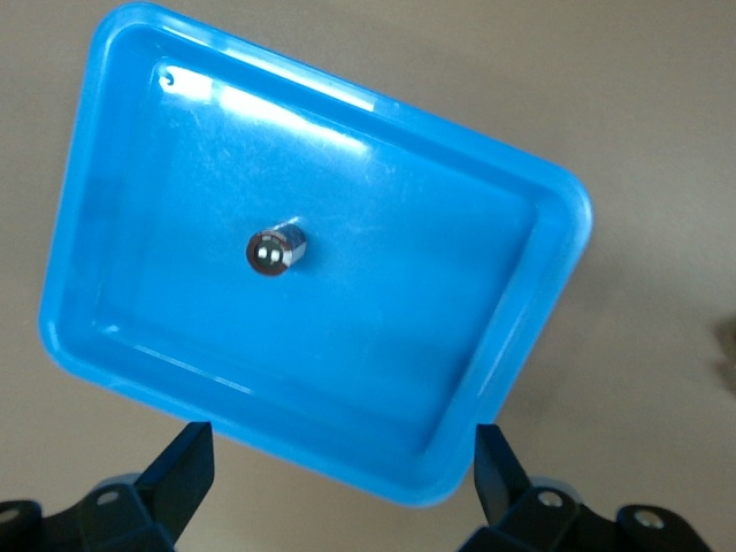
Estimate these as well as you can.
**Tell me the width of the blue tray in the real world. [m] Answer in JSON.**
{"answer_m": 0.333}

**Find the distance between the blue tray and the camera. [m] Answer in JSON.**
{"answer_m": 0.343}

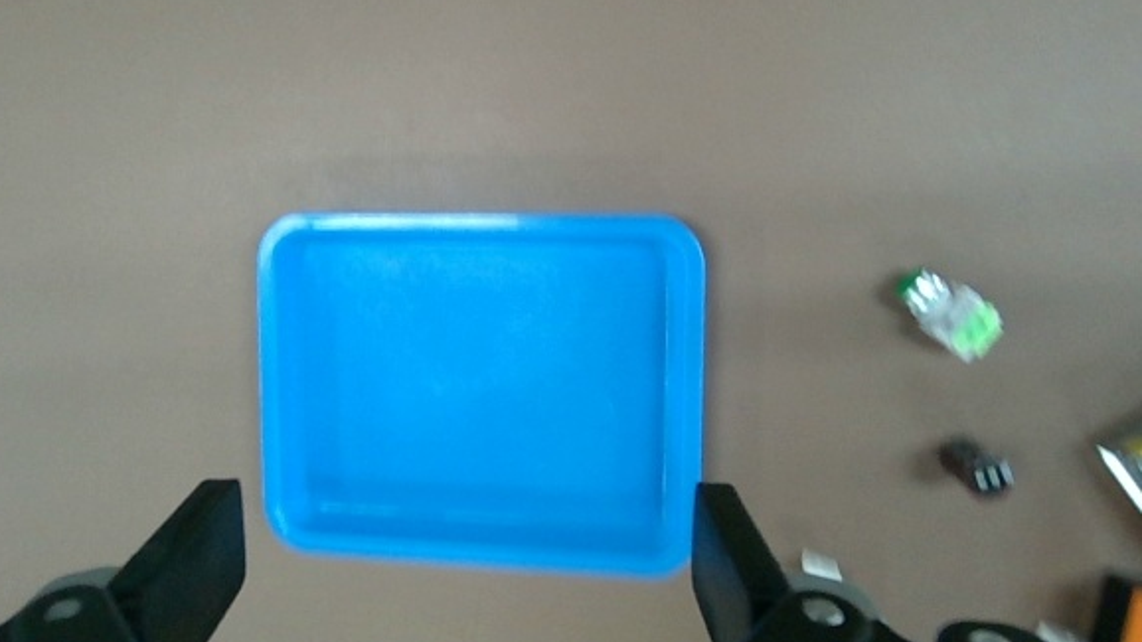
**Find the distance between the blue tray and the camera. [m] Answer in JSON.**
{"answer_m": 0.596}

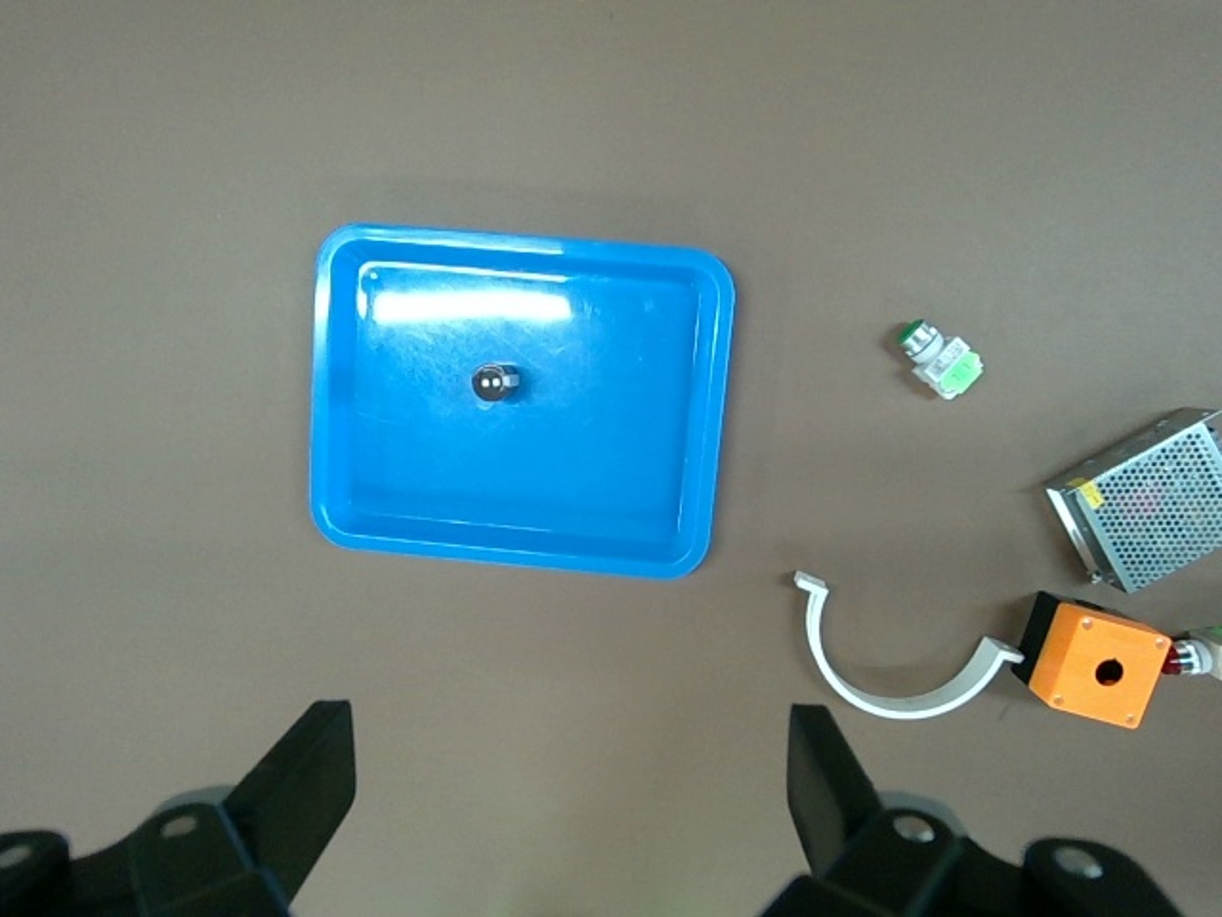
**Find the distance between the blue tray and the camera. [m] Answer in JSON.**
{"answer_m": 0.628}

